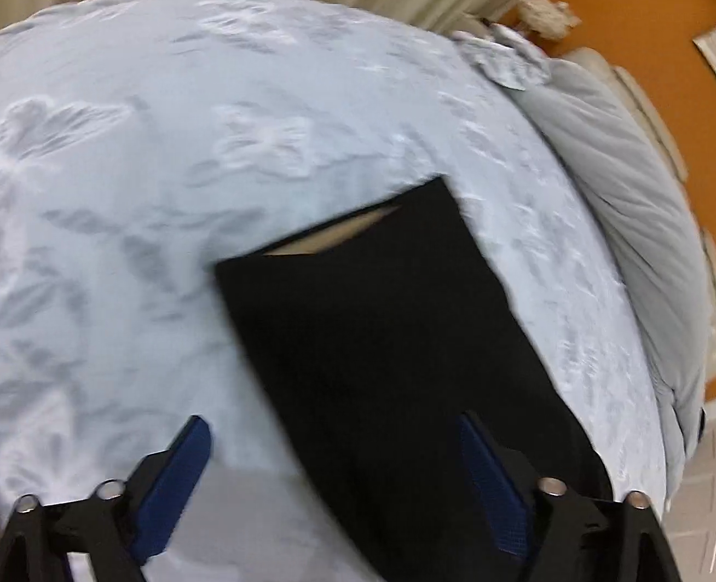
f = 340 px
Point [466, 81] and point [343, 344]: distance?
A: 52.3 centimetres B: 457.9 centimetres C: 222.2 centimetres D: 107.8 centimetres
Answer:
A
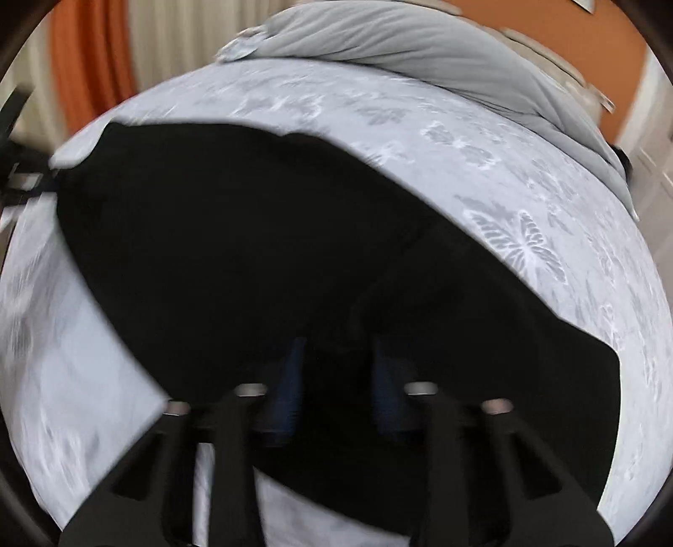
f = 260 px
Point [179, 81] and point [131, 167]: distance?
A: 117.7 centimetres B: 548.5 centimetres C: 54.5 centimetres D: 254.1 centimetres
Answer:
C
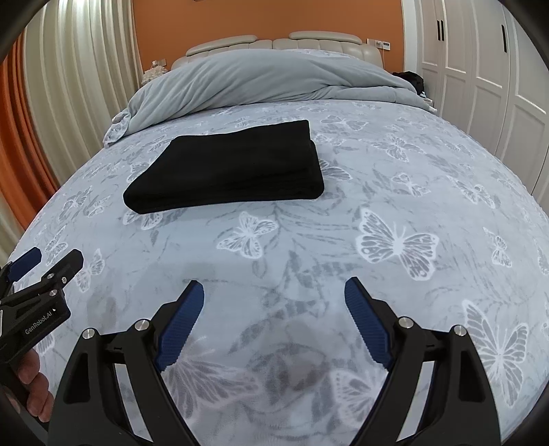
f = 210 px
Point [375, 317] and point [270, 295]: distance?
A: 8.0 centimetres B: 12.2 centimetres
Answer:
B
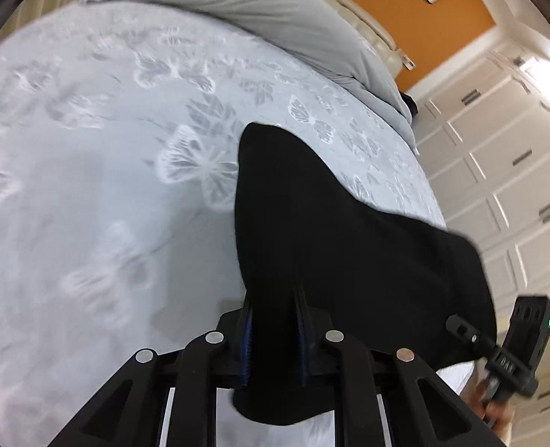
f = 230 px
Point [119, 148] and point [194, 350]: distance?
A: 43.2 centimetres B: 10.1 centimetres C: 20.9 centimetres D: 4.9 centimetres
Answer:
C
